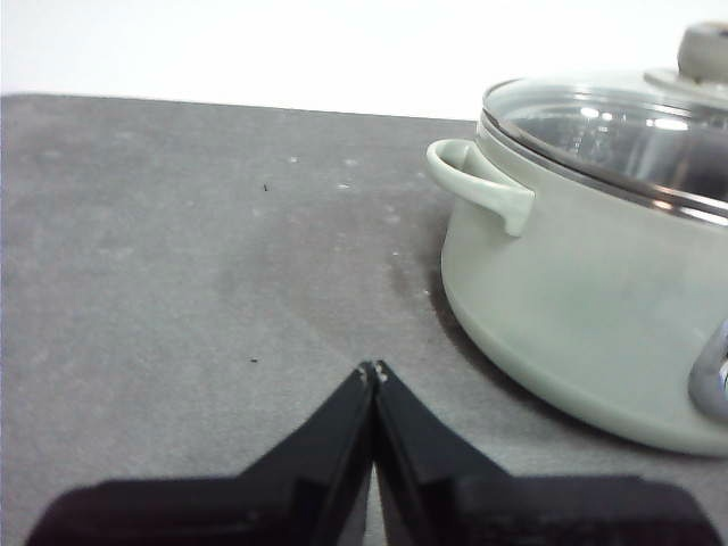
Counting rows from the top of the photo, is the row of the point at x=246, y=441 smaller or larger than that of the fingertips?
Larger

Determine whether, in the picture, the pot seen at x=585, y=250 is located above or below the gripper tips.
Above

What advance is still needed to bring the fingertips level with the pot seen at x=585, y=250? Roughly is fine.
10cm

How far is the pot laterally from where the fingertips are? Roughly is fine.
Right: 9cm

